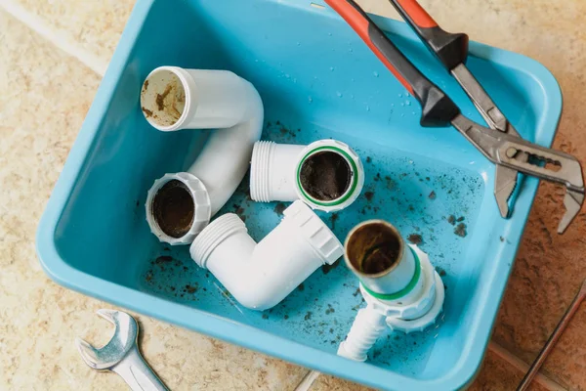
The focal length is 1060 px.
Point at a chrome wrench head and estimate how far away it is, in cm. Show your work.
Position in the image: (114, 343)
Endpoints: (89, 366), (133, 318)
Apparent span = √((133 - 89)² + (366 - 318)²) = 65 px
Real span ≈ 4.8 cm
Distance from the camera = focal length × real span / apparent span = 1060 × 4.8 / 65 = 78.3 cm
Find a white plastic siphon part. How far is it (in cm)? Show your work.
Position in the image: (205, 113)
Endpoints: (193, 238), (203, 70)
Apparent span = √((203 - 193)² + (238 - 70)²) = 168 px
Real span ≈ 11.8 cm
Distance from the camera = focal length × real span / apparent span = 1060 × 11.8 / 168 = 74.5 cm
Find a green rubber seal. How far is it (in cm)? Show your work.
Position in the image: (347, 193)
Endpoints: (297, 187), (357, 168)
Apparent span = √((357 - 297)² + (187 - 168)²) = 63 px
Real span ≈ 4.4 cm
Distance from the camera = focal length × real span / apparent span = 1060 × 4.4 / 63 = 74.0 cm
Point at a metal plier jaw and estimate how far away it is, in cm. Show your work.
Position in the image: (528, 162)
Endpoints: (454, 118), (583, 195)
Apparent span = √((583 - 454)² + (195 - 118)²) = 150 px
Real span ≈ 9.2 cm
Distance from the camera = focal length × real span / apparent span = 1060 × 9.2 / 150 = 65.0 cm
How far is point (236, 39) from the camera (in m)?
0.756
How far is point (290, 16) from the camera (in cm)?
72.1
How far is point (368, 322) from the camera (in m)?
0.689
